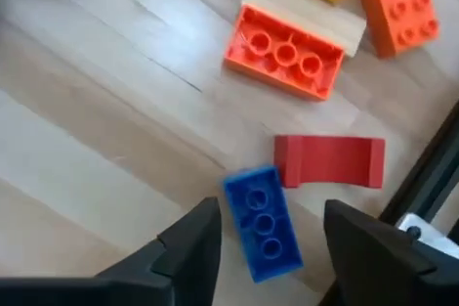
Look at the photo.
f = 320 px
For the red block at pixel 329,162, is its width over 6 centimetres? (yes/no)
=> No
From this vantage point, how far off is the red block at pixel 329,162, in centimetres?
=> Depth: 19.3 centimetres.
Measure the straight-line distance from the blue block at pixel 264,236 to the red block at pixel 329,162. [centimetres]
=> Close to 5.9 centimetres.
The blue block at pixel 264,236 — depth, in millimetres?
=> The camera is 192 millimetres from the blue block at pixel 264,236.
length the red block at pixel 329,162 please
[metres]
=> My estimate is 0.066 metres.
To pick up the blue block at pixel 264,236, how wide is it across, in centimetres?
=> I'd estimate 3.2 centimetres.
